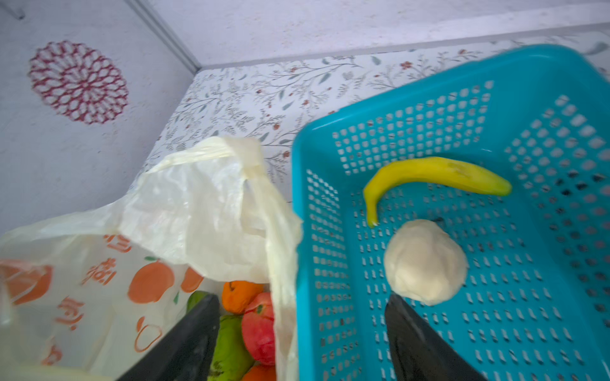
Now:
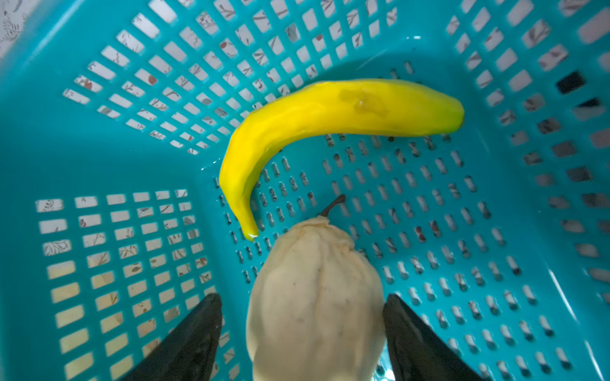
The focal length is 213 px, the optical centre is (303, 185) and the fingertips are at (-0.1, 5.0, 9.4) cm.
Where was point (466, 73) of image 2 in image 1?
[513, 171]
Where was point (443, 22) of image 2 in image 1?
[503, 147]
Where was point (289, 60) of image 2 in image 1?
[421, 144]
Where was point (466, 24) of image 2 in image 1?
[514, 151]
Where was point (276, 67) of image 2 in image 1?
[413, 145]
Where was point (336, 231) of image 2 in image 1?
[439, 228]
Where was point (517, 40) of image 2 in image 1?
[537, 162]
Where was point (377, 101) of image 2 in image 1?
[467, 171]
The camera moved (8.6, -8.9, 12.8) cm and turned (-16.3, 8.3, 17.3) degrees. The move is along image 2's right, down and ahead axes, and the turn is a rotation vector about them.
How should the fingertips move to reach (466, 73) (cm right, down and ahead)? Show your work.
Same point in image 1: (513, 171)
Lens distortion: small, but non-square pixels can throw off triangulation
Depth ~ 11.5 cm
Right of the camera ~ 8.8 cm
Down from the camera ~ -5.7 cm
Offset = (right, down, depth) - fingertips = (8.8, -5.7, 11.5) - (-0.1, 5.0, 9.4) = (8.9, -10.7, 2.1) cm
Is that point where the fingertips would close? no
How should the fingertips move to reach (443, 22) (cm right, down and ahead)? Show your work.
Same point in image 1: (503, 147)
Lens distortion: small, but non-square pixels can throw off triangulation
Depth ~ 11.5 cm
Right of the camera ~ 7.6 cm
Down from the camera ~ -8.3 cm
Offset = (right, down, depth) - fingertips = (7.6, -8.3, 11.5) - (-0.1, 5.0, 9.4) = (7.7, -13.3, 2.1) cm
Is that point where the fingertips would close? no
